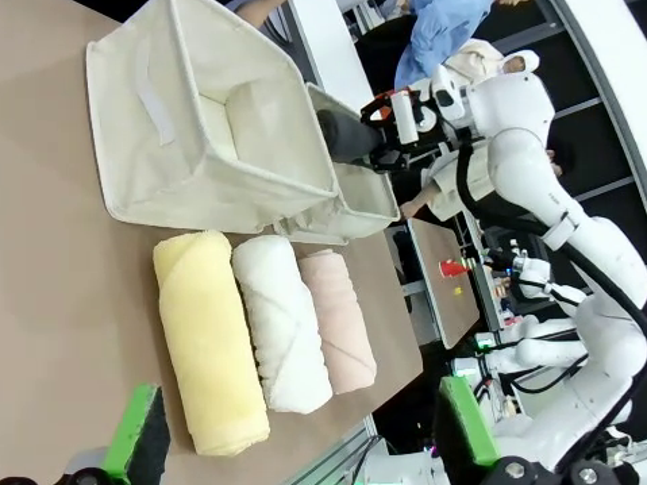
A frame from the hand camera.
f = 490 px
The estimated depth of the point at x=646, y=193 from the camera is 3.612 metres.
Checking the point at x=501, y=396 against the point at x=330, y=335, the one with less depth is the point at x=330, y=335.
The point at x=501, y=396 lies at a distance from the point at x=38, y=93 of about 2.695 metres.
